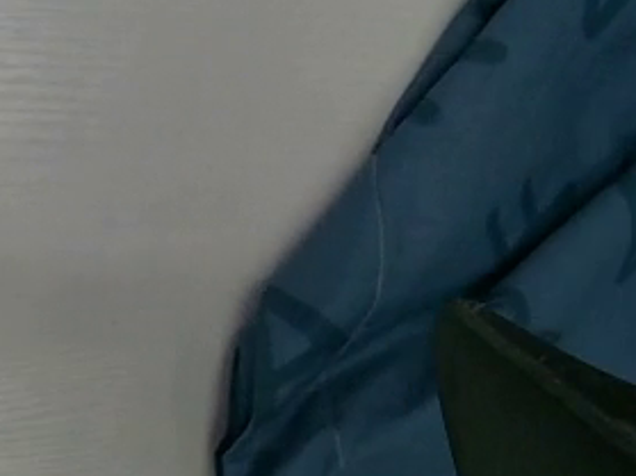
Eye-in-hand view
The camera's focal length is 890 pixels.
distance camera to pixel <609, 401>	4 inches.
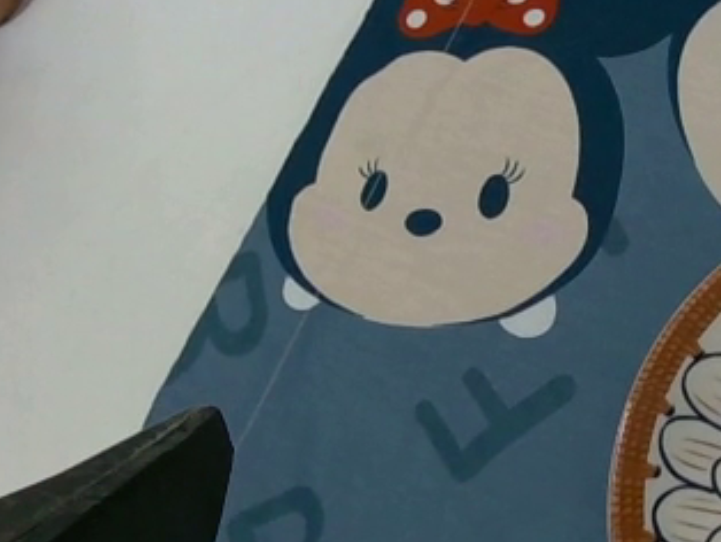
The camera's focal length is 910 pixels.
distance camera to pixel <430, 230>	15 inches.
